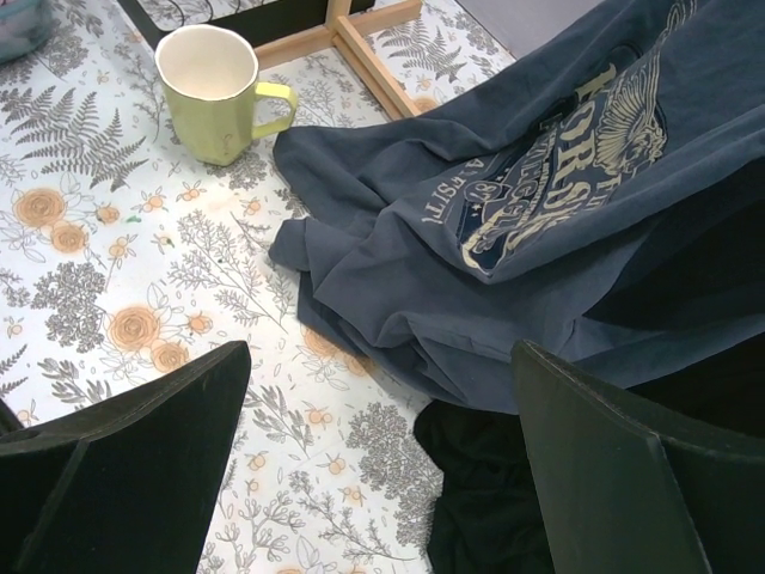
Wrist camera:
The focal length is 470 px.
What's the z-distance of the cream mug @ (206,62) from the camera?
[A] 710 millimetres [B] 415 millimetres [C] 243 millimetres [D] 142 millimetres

B

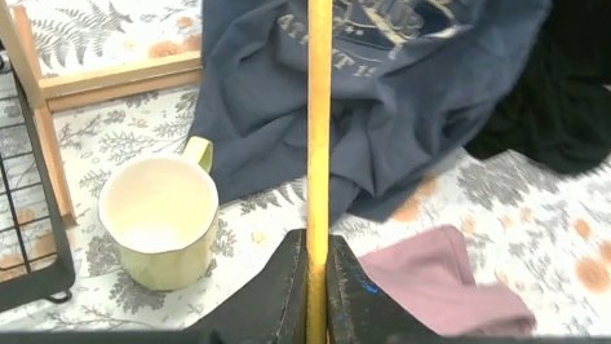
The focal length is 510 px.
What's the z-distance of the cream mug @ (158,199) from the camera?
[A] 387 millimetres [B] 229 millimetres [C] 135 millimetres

A

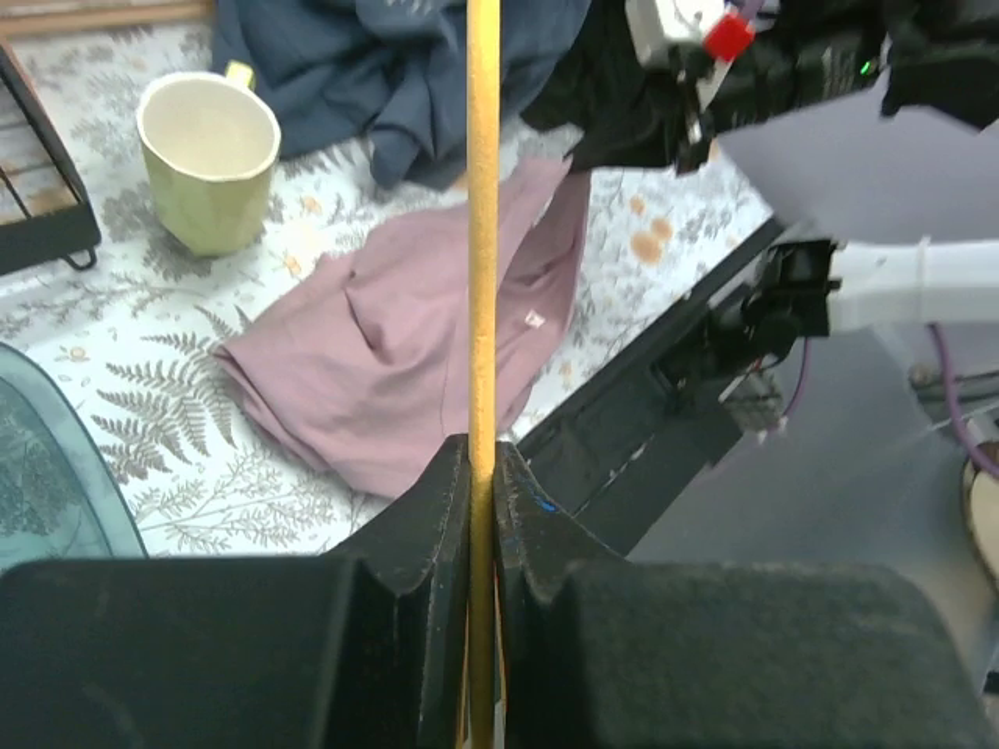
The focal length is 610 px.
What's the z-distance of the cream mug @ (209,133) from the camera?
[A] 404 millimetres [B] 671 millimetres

A

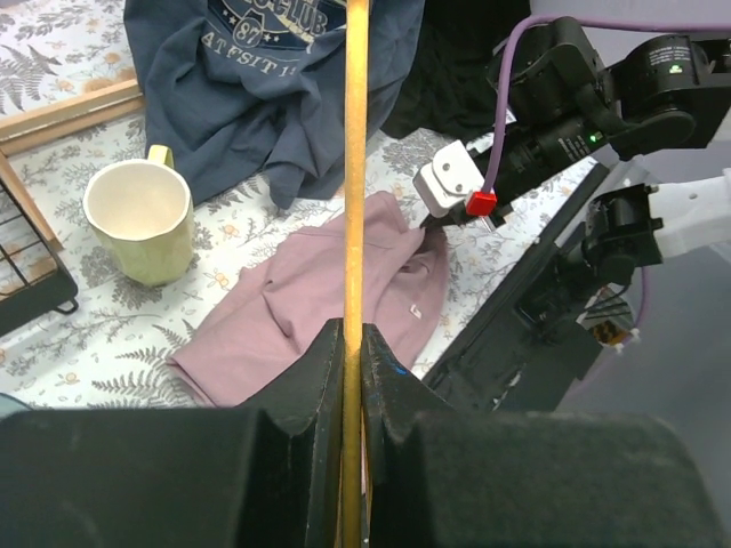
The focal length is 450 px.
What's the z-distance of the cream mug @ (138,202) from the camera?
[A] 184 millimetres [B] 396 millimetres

B

